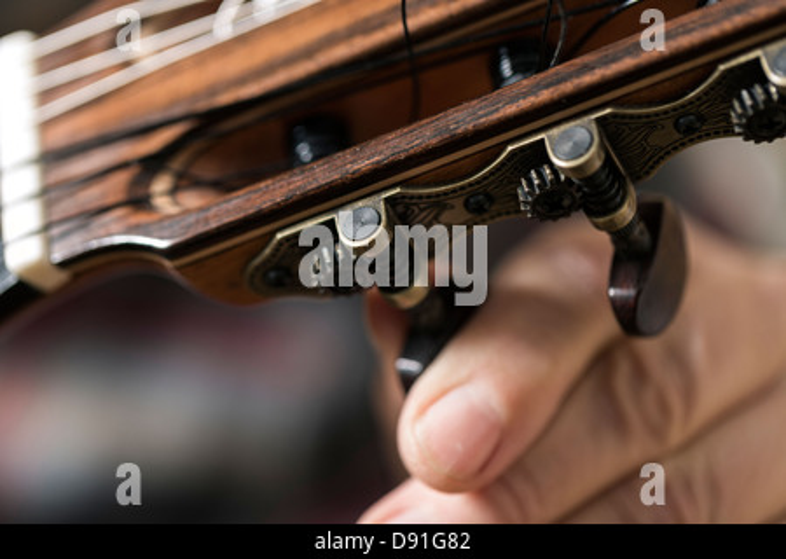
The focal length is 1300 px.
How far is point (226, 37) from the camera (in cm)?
25.2
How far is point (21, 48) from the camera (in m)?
0.30
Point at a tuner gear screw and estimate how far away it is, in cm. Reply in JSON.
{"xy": [549, 194], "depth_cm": 19.1}
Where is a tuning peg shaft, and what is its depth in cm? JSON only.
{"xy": [627, 231], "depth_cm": 20.5}
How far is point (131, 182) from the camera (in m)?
0.25
